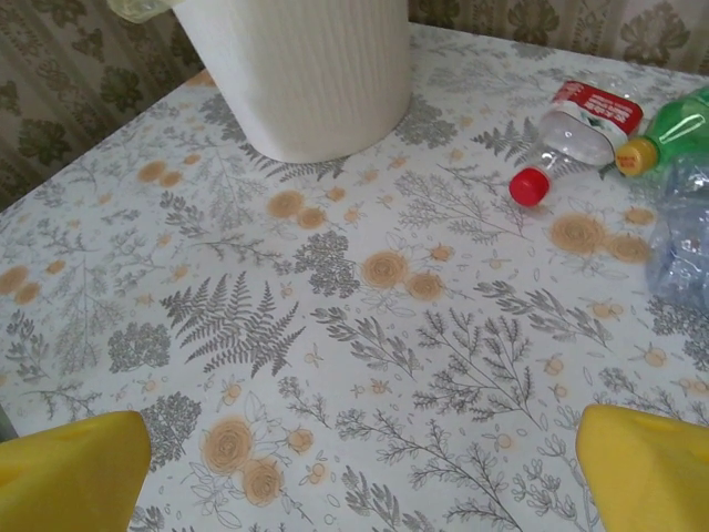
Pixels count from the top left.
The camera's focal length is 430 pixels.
* **range to the red-capped bottle at (571, 133) (m):** 0.40
* **finger alignment to the red-capped bottle at (571, 133) (m):** right 0.20; up 0.01
* **fingertip plane to the green bottle at (678, 128) (m):** 0.31
* **jaw alignment to the green bottle at (678, 128) (m):** right 0.28; up 0.02
